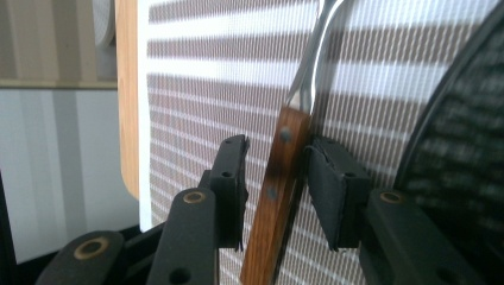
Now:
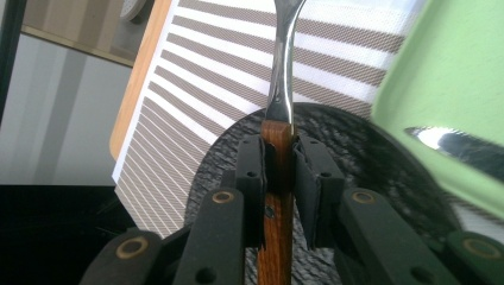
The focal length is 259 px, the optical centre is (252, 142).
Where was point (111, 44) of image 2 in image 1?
[96, 72]
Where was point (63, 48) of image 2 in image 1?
[46, 91]
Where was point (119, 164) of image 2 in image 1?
[145, 208]
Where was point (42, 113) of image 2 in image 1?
[50, 168]
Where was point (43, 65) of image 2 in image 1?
[33, 117]
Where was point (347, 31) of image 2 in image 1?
out of view
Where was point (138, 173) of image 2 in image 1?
hidden
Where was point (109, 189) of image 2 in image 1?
hidden
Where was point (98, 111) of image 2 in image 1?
[107, 146]
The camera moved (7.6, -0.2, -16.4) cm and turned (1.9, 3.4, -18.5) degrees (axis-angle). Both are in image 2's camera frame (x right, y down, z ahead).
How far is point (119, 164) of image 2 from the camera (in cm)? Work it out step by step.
Match in image 1: (145, 208)
Lens distortion: small
With the camera's turn undone = (145, 208) rotated by (-1.9, -3.4, 18.5) degrees = (108, 178)
Disparity in y = 178 - 164 = 14 px
Pixels from centre = 178 - 142 = 36 px
Depth = (focal length * move down - pixels from centre * move ahead) / disparity = (259 * (-0.2) - 36 * (-16.4)) / 14 = (-51.8 - (-590.4)) / 14 = 538.6 / 14 = 38.5 cm
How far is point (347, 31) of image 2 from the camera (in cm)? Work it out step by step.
Match in image 1: out of view, so can't triangulate
Depth ≈ 18.3 cm
